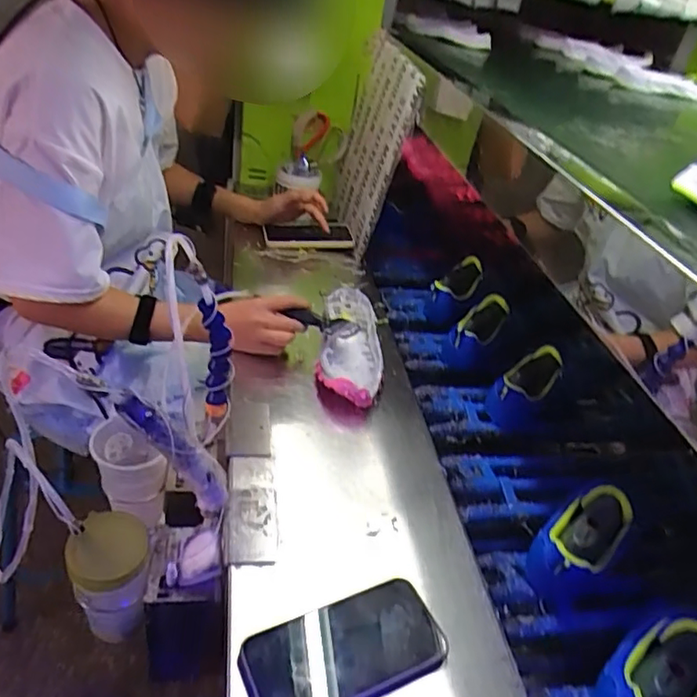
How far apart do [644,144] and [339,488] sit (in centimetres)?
107.6

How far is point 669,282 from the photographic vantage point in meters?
1.023

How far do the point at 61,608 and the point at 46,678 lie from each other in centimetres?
17.5

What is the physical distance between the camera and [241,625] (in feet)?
1.601

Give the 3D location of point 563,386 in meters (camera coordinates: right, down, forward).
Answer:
(0.334, 0.058, 0.908)

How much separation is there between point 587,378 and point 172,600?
725mm

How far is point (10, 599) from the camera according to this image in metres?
1.267

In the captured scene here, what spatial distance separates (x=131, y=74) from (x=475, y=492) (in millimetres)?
712

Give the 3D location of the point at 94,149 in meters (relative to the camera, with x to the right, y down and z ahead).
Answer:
(-0.299, -0.235, 0.689)

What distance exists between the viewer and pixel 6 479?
0.726 meters

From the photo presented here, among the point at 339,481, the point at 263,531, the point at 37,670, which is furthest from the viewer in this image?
the point at 37,670

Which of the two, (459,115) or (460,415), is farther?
(459,115)

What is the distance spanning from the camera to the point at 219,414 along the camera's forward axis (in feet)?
2.321

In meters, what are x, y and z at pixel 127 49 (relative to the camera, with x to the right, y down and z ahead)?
(-0.291, -0.393, 0.768)

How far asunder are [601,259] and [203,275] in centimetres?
79.6

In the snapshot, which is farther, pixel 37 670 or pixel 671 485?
pixel 37 670

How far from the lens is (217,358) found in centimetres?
66.5

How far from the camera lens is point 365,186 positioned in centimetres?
117.3

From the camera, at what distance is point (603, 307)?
3.746 feet

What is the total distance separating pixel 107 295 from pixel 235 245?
356mm

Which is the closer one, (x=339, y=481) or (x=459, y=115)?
(x=339, y=481)

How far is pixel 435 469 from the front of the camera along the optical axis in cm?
69.5

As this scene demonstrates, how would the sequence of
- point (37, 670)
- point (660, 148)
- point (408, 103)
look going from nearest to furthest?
point (408, 103) → point (37, 670) → point (660, 148)
